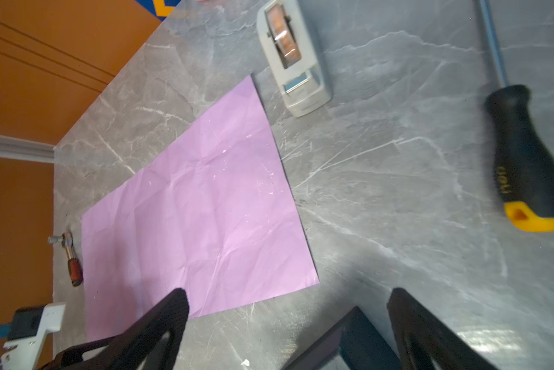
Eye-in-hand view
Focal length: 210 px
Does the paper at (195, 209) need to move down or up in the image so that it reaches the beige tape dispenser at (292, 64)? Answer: Up
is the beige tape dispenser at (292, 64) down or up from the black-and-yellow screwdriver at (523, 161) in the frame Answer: Up
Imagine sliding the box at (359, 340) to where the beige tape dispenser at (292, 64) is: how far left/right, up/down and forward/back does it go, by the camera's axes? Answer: Left: 50 mm, up: 233 mm, forward: 65 mm
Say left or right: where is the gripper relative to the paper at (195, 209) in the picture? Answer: Right
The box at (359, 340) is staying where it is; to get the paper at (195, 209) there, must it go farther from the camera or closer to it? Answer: Closer
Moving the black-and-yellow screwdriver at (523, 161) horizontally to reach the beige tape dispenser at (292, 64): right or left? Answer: Left
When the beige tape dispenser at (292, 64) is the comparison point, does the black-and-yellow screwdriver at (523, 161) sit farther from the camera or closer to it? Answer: Closer
